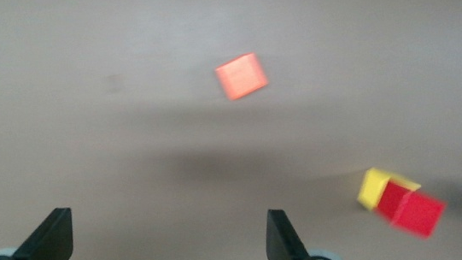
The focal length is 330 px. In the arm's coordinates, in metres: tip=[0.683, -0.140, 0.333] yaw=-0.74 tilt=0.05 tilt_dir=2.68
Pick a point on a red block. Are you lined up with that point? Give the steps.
Red block: pixel (416, 213)
Spot straight below the gripper: (195, 109)
Error right in the picture ≈ 0.280 m
Error up in the picture ≈ -0.120 m
Picture right, in the arm's axes = (cos(yaw), sin(yaw)) = (cos(-0.74), sin(-0.74)) = (0.738, -0.674)
Picture up, in the arm's axes = (-sin(yaw), cos(yaw)) = (0.674, 0.738)
Move = error right × picture right + error up × picture up = 0.280 × (0.738, -0.674) + (-0.120) × (0.674, 0.738) = (0.126, -0.277) m
Goal = tip + move = (0.683, -0.140) + (0.126, -0.277) = (0.809, -0.417) m
Length of the move = √(0.126² + (-0.277)²) = 0.304 m
Lined up (within 0.02 m)? 0.304 ≥ 0.02, so no
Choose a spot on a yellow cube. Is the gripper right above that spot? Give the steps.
Yellow cube: pixel (375, 187)
Spot straight below the gripper: (195, 109)
Error right in the picture ≈ 0.261 m
Error up in the picture ≈ -0.112 m
Picture right, in the arm's axes = (cos(yaw), sin(yaw)) = (cos(-0.74), sin(-0.74)) = (0.738, -0.674)
Picture up, in the arm's axes = (-sin(yaw), cos(yaw)) = (0.674, 0.738)
Move = error right × picture right + error up × picture up = 0.261 × (0.738, -0.674) + (-0.112) × (0.674, 0.738) = (0.117, -0.259) m
Goal = tip + move = (0.683, -0.140) + (0.117, -0.259) = (0.800, -0.399) m
Length of the move = √(0.117² + (-0.259)²) = 0.284 m
Lined up (within 0.02 m)? 0.284 ≥ 0.02, so no
